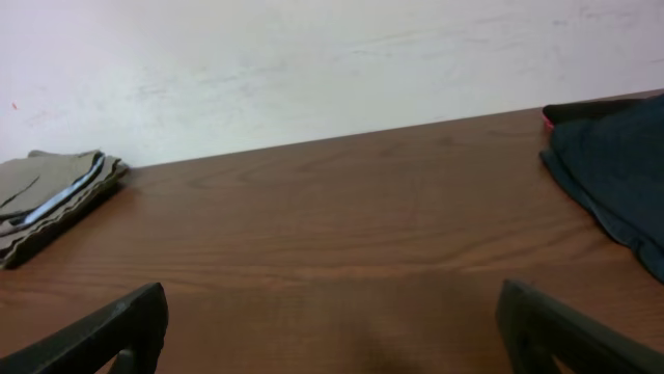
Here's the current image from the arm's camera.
* **the dark garment seen at x=603, y=159 fingertip range (millimetres):** 433
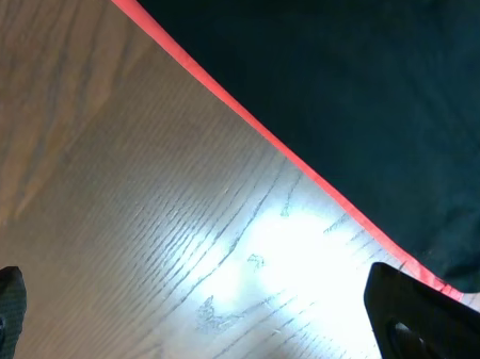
* **the dark garment seen at x=379, y=66 fingertip range (millimetres):** 246
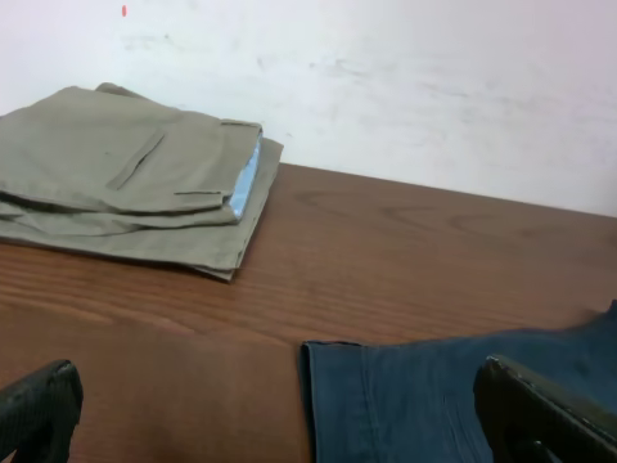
* **the dark garment seen at x=388, y=392 fingertip range (millimetres):** 225
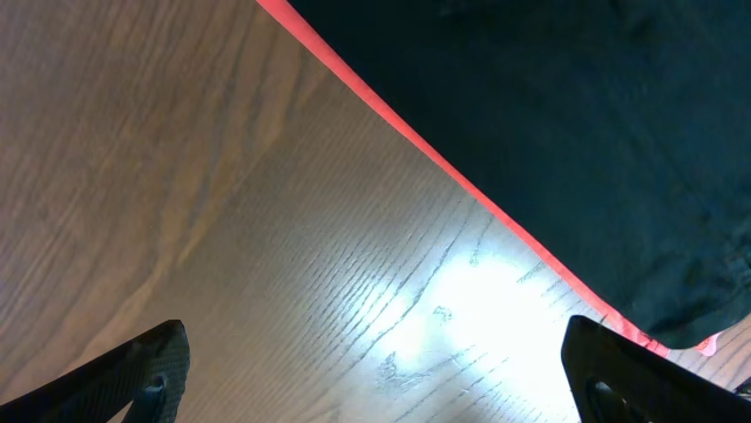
* **the dark garment seen at x=577, y=99 fingertip range (millimetres):** 246
